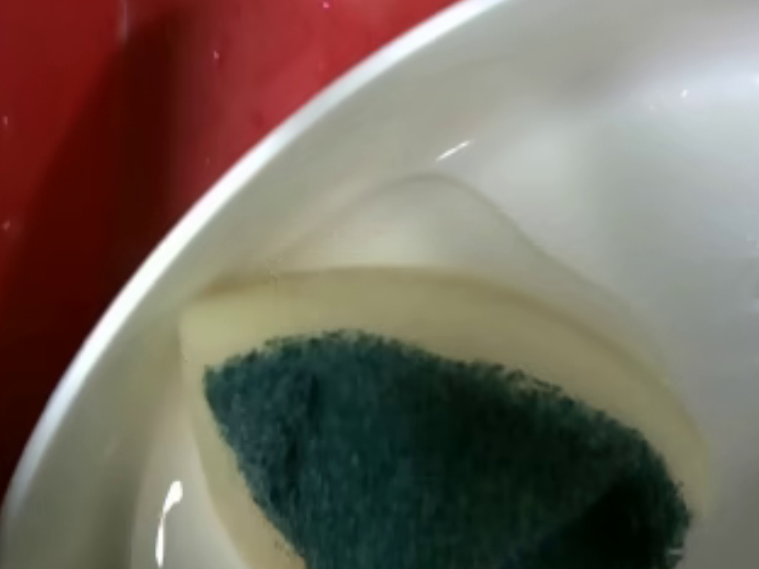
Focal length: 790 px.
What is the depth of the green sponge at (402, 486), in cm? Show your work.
Actual span ≈ 3.9 cm
Edge pixels: (286, 538), (584, 406)
Span in the image = √((584 - 286)² + (538 - 406)²) = 326 px
Distance from the camera = focal length × actual span / span in the image = 790 × 3.9 / 326 = 9.5 cm
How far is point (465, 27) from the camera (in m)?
0.087
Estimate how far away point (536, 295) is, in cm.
10.2
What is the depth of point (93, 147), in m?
0.091
